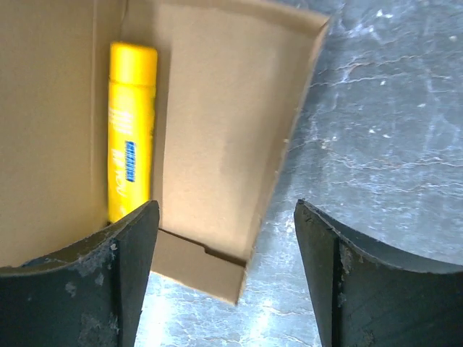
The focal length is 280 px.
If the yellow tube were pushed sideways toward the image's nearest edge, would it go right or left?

Left.

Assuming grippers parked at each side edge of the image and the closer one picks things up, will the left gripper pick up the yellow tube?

Yes.

